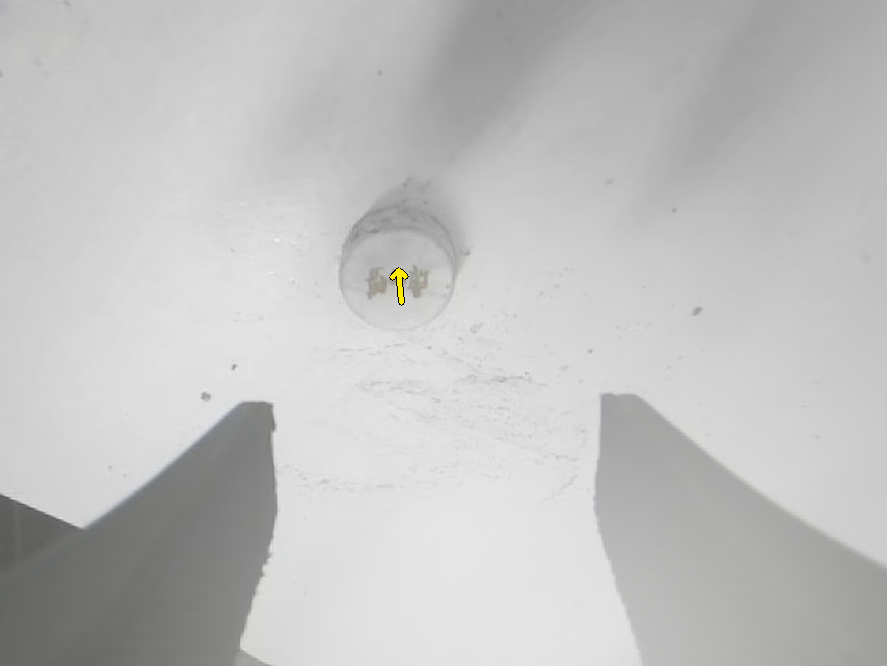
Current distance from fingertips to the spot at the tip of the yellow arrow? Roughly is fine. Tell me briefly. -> Looks like 57mm.
